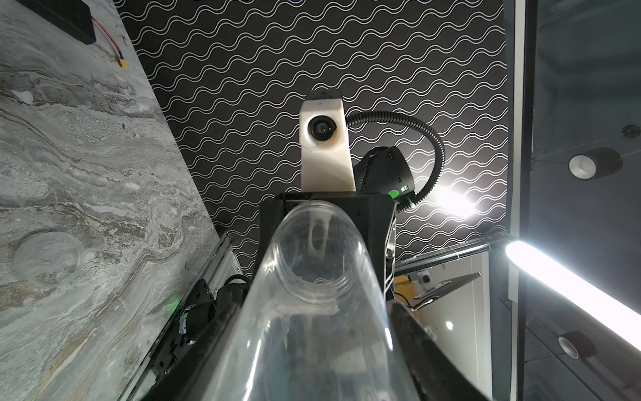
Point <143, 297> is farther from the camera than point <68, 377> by 4.9 in.
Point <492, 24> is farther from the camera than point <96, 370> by 10.7 in.
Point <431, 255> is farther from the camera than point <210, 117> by 5.0 in.
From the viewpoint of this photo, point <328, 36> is 22.9 in away.
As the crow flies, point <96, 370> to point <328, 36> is 29.1 in.
